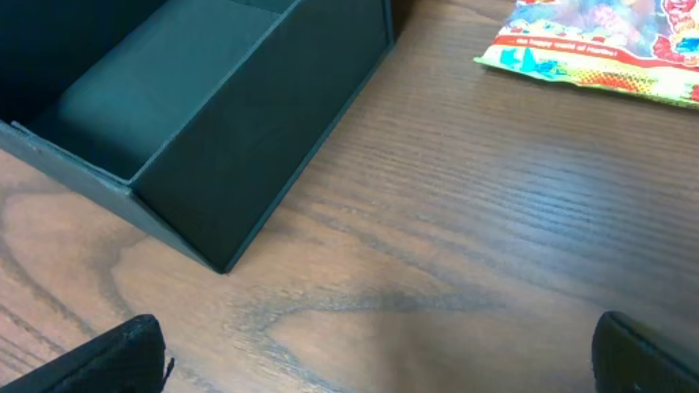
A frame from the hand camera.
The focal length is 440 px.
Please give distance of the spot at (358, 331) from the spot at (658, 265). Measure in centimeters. 13.5 cm.
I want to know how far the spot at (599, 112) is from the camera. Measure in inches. 9.1 in.
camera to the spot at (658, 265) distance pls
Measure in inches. 7.3 in.
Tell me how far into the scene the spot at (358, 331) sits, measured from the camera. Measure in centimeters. 19.6 cm.
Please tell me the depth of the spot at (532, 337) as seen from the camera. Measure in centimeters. 18.1 cm.
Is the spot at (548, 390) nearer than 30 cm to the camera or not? Yes.
